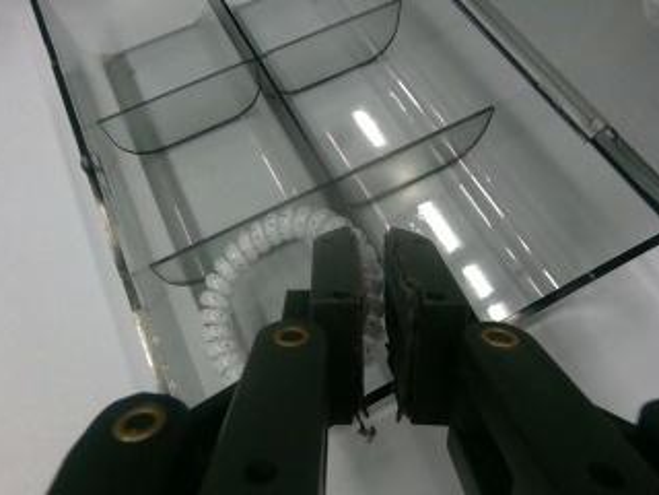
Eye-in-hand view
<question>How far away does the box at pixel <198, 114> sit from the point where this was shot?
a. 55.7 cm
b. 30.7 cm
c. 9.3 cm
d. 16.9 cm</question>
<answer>d</answer>
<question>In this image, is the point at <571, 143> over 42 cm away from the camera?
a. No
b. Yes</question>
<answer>a</answer>
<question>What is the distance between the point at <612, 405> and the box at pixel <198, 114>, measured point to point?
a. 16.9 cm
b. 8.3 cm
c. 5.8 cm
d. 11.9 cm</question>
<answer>a</answer>
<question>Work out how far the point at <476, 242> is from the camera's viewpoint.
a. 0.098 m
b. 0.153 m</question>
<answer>b</answer>
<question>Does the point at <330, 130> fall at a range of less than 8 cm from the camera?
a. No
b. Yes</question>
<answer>a</answer>
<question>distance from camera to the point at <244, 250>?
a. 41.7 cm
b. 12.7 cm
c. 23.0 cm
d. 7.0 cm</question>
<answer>b</answer>
